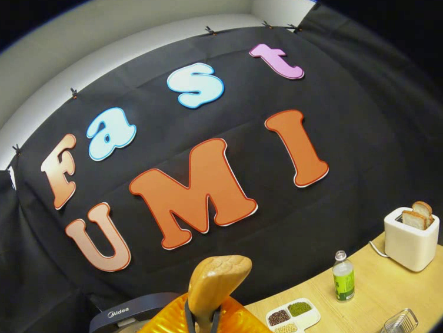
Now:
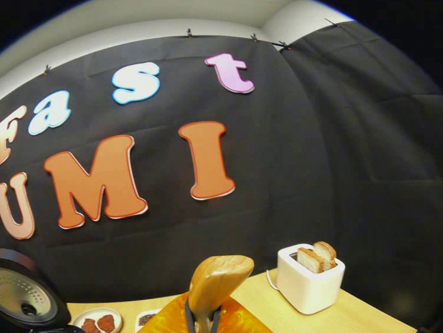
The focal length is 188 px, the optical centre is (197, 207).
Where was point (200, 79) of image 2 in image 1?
[256, 72]
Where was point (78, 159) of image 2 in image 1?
[170, 174]
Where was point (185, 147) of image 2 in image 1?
[275, 139]
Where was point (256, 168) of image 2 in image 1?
[339, 147]
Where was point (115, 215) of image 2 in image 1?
[225, 222]
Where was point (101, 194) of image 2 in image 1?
[207, 204]
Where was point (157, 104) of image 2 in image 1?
[232, 101]
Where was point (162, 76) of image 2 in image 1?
[219, 74]
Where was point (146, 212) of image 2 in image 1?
[257, 211]
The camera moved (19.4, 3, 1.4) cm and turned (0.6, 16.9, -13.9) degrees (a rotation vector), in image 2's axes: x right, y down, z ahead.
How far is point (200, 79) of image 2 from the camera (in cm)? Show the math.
Match in image 1: (256, 72)
Lens distortion: too large to triangulate
Depth by eye ≈ 58.3 cm
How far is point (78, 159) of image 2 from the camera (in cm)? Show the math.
Match in image 1: (170, 174)
Lens distortion: too large to triangulate
Depth by eye ≈ 55.2 cm
